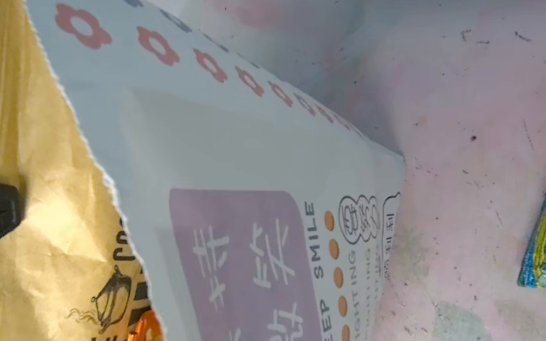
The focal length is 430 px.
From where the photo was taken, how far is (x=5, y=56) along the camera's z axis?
0.366 ft

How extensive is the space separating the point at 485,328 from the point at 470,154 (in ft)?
0.336

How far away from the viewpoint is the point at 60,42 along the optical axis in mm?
72

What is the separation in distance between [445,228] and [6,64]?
10.66 inches

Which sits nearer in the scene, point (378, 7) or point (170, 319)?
point (170, 319)

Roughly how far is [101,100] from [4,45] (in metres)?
0.060

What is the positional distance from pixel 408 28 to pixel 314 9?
75 millimetres

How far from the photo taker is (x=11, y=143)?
0.120 metres

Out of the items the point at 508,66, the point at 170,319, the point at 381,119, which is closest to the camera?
the point at 170,319

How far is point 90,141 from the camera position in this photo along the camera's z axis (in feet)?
0.228

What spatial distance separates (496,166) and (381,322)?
0.119 metres

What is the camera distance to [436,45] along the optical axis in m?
0.319

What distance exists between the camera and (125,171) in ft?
0.243

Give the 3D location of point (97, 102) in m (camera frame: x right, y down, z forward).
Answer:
(-0.031, -0.011, 0.073)

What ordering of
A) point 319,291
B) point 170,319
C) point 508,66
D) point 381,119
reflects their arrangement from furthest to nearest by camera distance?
point 381,119 → point 508,66 → point 319,291 → point 170,319

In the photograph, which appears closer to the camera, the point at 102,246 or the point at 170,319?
the point at 170,319

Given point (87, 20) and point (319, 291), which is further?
point (319, 291)

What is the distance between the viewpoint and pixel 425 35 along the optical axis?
322mm

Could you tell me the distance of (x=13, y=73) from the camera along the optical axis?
114 millimetres

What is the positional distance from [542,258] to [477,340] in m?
0.064

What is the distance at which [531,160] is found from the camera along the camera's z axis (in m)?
0.285

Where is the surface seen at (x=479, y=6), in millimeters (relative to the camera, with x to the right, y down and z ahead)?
(126, -95, 310)

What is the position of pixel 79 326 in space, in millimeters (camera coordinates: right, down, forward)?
(-71, 54, 143)
